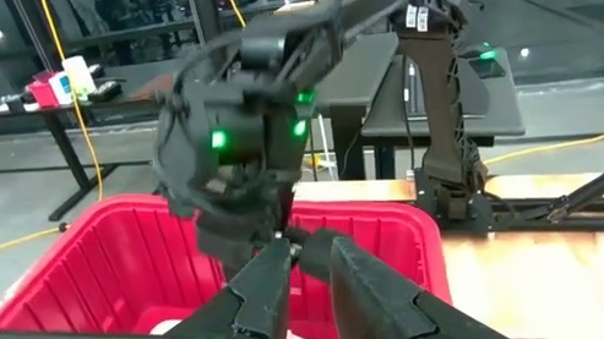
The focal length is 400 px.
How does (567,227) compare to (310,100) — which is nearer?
(310,100)

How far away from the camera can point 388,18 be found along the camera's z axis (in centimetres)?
51.2

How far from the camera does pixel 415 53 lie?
0.54 m

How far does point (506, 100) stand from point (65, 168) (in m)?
3.38

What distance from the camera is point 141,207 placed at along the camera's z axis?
0.52 m

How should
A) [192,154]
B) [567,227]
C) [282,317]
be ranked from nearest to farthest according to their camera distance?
[282,317] < [192,154] < [567,227]

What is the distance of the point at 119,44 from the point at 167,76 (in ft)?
6.16

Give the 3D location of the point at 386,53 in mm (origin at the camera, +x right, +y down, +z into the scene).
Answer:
(260, -361, 1272)

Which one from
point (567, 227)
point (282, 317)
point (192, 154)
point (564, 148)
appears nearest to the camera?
point (282, 317)

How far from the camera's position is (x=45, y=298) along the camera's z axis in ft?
1.36

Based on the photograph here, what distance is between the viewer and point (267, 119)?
12.75 inches

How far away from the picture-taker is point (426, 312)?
65 mm

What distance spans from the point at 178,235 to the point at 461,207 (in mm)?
480

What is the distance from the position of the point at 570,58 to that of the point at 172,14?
3388mm

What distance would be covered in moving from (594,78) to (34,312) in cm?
411.5

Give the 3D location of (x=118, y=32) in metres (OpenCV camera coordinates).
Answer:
(-1.720, -1.282, 3.635)

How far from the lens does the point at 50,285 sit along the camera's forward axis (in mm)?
422

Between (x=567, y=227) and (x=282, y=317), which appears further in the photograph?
(x=567, y=227)

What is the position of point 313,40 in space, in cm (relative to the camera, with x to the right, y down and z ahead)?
(0.8, -10.5, 33.1)

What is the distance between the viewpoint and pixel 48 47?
3563 mm

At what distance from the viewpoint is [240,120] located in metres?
0.30

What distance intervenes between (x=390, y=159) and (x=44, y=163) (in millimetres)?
3453

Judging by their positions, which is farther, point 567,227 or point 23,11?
point 23,11
